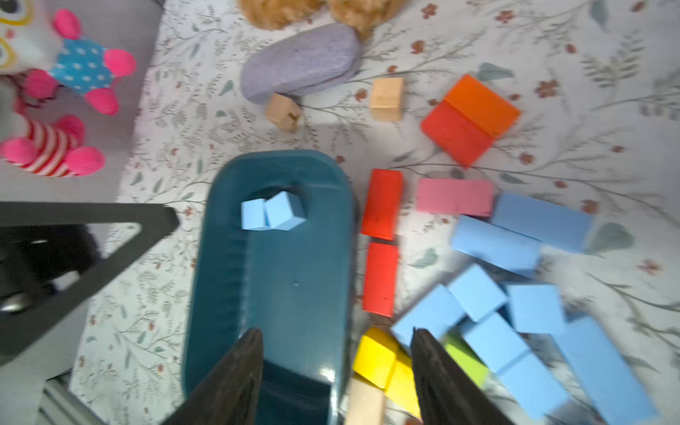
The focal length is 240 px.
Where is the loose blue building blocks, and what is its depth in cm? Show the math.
Position in the image: (477, 292)
Opposite edges: (460, 305), (493, 280)
Size in pixels = √((493 - 460)² + (305 - 280)²) = 41 px
Physical size ≈ 3.0 cm
Depth = focal length × physical size / size in pixels = 240 × 3.0 / 41 = 17.6 cm
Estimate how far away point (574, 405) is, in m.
0.176
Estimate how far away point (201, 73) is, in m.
0.395
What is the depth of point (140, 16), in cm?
48.5
